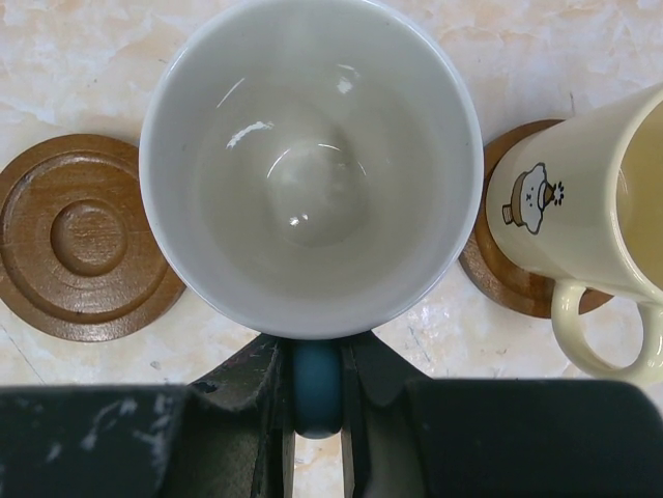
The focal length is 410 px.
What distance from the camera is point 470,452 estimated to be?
1.19 inches

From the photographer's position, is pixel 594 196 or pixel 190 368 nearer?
pixel 594 196

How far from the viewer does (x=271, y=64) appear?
0.12 metres

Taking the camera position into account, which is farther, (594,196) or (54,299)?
(54,299)

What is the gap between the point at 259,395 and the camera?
64 mm

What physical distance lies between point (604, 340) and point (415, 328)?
0.11 meters

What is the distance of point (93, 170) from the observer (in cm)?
20.9

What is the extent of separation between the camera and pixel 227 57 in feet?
0.35

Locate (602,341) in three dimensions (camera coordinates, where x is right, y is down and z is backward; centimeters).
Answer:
(16.1, 5.3, -23.8)

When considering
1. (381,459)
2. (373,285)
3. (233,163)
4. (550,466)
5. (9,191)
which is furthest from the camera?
(9,191)

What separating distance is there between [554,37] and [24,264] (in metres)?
0.32

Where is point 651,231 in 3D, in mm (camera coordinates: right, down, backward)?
(157, -10, -197)

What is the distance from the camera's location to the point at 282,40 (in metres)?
0.11

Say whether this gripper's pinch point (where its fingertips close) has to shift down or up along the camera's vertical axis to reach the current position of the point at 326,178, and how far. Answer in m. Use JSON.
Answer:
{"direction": "up", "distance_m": 0.049}

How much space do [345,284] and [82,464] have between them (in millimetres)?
96

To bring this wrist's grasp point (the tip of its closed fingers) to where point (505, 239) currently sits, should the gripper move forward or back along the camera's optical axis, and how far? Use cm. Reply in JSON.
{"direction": "forward", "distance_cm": 5.9}

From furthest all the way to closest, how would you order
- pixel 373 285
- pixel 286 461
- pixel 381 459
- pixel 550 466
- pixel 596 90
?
pixel 596 90
pixel 373 285
pixel 286 461
pixel 381 459
pixel 550 466

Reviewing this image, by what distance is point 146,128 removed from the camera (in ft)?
0.32

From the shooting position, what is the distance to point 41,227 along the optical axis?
0.689 ft

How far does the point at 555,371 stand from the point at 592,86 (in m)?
0.17

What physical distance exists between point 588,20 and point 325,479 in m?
0.30

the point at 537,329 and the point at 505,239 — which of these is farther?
the point at 537,329

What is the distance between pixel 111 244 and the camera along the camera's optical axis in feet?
0.70

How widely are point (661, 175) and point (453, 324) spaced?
123 mm

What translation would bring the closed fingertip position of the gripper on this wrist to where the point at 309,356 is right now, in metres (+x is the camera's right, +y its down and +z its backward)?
(-0.002, 0.006, 0.045)

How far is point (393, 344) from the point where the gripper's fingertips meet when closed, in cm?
9.7

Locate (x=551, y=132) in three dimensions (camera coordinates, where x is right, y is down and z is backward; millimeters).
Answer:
(99, -54, -181)
